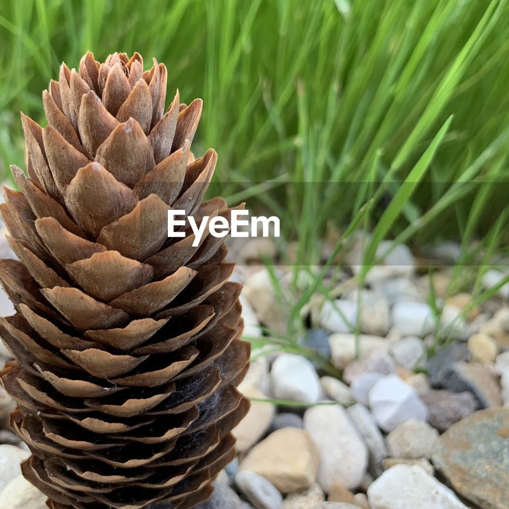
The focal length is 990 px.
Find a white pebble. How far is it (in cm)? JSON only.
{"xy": [336, 447], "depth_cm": 24.3}
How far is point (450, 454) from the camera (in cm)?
23.7
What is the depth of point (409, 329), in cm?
28.6
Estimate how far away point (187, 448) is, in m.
0.200
